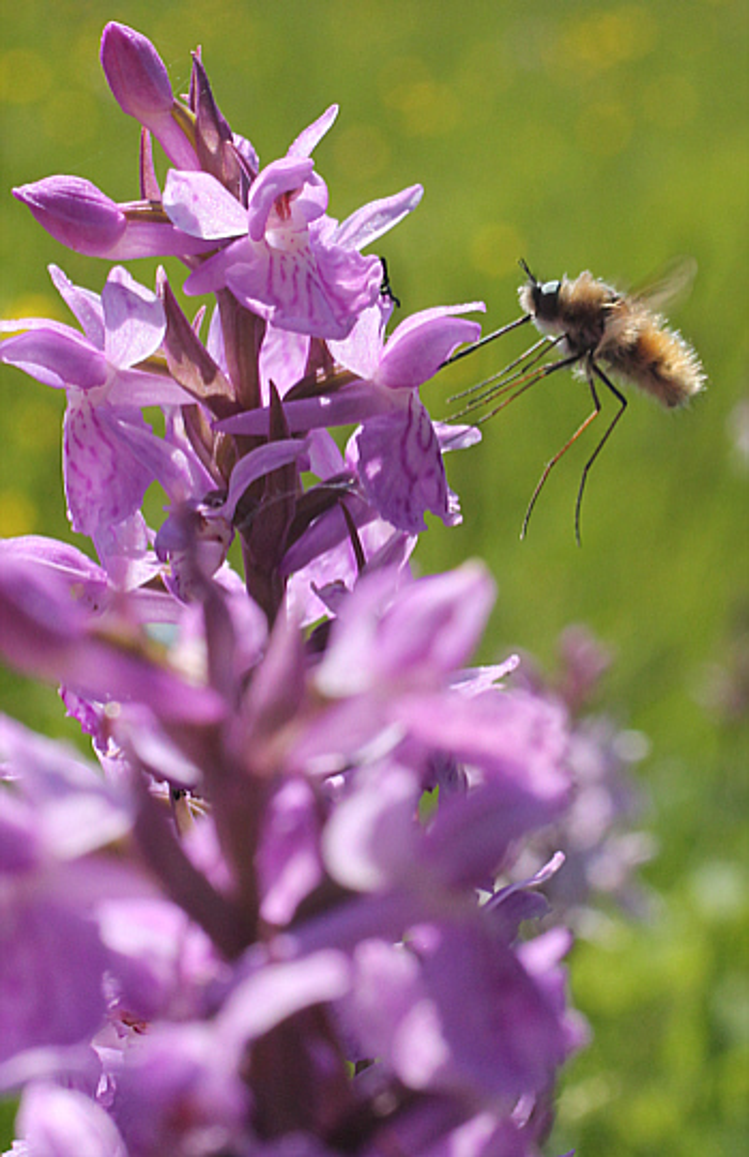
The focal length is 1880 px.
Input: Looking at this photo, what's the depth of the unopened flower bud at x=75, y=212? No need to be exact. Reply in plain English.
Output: Maybe 11 cm.
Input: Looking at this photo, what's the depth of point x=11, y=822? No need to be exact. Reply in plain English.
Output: Maybe 8 cm.
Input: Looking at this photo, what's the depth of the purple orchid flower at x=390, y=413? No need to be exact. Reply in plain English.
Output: Maybe 11 cm.
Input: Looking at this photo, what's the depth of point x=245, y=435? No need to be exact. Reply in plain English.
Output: Maybe 11 cm.
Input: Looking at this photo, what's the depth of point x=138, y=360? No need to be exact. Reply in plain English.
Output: Maybe 11 cm.
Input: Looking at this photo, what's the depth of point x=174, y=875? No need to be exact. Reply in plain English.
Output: Maybe 8 cm.
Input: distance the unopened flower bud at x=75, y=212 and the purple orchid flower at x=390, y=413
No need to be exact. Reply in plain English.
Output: The distance is about 2 cm.
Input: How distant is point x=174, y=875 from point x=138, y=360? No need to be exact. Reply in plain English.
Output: Approximately 4 cm.
